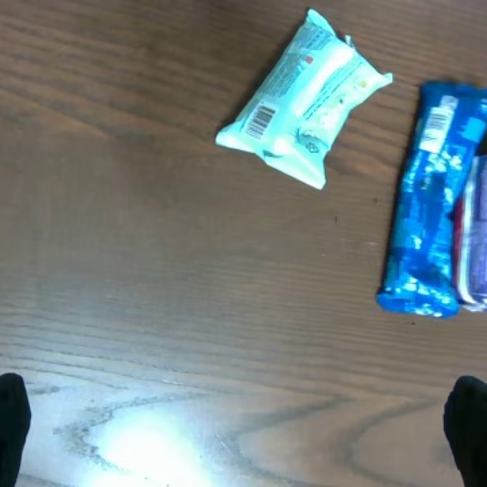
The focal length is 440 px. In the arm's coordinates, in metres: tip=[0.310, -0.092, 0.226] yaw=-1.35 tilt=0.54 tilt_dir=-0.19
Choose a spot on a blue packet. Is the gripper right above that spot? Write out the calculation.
Blue packet: pixel (457, 106)
Going straight down, the gripper lands at: (158, 299)
Error right in the picture ≈ 0.226 m
Error up in the picture ≈ 0.152 m
Picture right, in the arm's axes = (cos(yaw), sin(yaw)) = (cos(-1.35), sin(-1.35)) = (0.219, -0.976)
Picture up, in the arm's axes = (-sin(yaw), cos(yaw)) = (0.976, 0.219)
Move = error right · picture right + error up · picture up = 0.226 · (0.219, -0.976) + 0.152 · (0.976, 0.219) = (0.198, -0.187) m
Goal = tip + move = (0.310, -0.092) + (0.198, -0.187) = (0.508, -0.279) m
Length of the move = √(0.198² + (-0.187)²) = 0.272 m
Lined up (within 0.02 m)? 0.272 ≥ 0.02, so no
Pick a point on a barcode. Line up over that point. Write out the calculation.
Barcode: pixel (260, 122)
Going straight down, the gripper lands at: (158, 299)
Error right in the picture ≈ 0.067 m
Error up in the picture ≈ 0.128 m
Picture right, in the arm's axes = (cos(yaw), sin(yaw)) = (cos(-1.35), sin(-1.35)) = (0.219, -0.976)
Picture up, in the arm's axes = (-sin(yaw), cos(yaw)) = (0.976, 0.219)
Move = error right · picture right + error up · picture up = 0.067 · (0.219, -0.976) + 0.128 · (0.976, 0.219) = (0.140, -0.037) m
Goal = tip + move = (0.310, -0.092) + (0.140, -0.037) = (0.450, -0.129) m
Length of the move = √(0.140² + (-0.037)²) = 0.145 m
Lined up before the move (within 0.02 m)? 0.145 ≥ 0.02, so no
